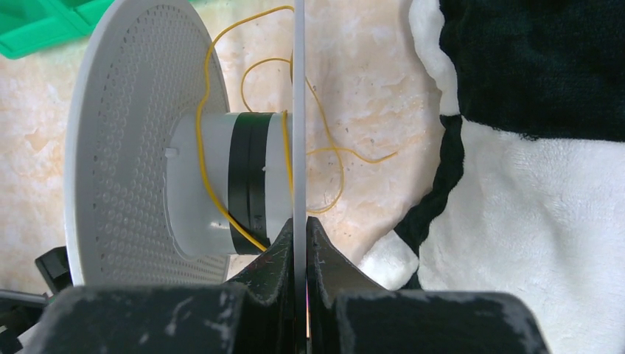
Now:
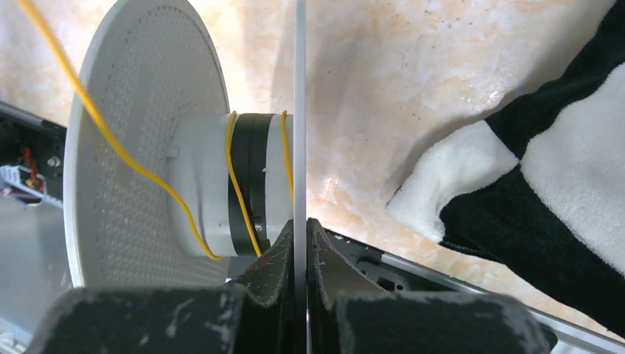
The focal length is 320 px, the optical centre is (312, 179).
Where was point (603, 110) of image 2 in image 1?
[446, 226]
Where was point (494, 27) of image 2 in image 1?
[378, 164]
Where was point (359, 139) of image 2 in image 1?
hidden
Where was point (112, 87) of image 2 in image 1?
moved
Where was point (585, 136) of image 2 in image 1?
[441, 247]
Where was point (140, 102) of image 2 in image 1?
moved
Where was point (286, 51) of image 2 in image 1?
hidden
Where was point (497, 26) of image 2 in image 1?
[379, 163]
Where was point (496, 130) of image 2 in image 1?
[402, 237]
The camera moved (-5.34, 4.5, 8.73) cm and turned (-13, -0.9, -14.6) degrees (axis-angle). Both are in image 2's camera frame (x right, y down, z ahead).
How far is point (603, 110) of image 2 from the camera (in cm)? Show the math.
In image 1: (446, 226)
Lens distortion: small
Corrected for the turn = (446, 226) rotated by (13, 0.9, 14.6) degrees = (442, 186)
Parallax in x = 442 − 603 = -161 px
Pixels from centre = 442 − 312 = 130 px
Depth = (focal length × move right − pixels from centre × move ahead) ÷ parallax = (320 × (-5.34) − 130 × 8.73) ÷ (-161) = (-1708.8 − 1134.9) ÷ (-161) = -2843.7 ÷ (-161) = 17.7 cm
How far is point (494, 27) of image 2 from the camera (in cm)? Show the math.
In image 1: (378, 164)
Lens distortion: small
Corrected for the turn = (378, 164) rotated by (13, 0.9, 14.6) degrees = (397, 109)
Parallax in x = 397 − 494 = -97 px
Pixels from centre = 397 − 312 = 85 px
Depth = (focal length × move right − pixels from centre × move ahead) ÷ parallax = (320 × (-5.34) − 85 × 8.73) ÷ (-97) = (-1708.8 − 742.05) ÷ (-97) = -2450.85 ÷ (-97) = 25.3 cm
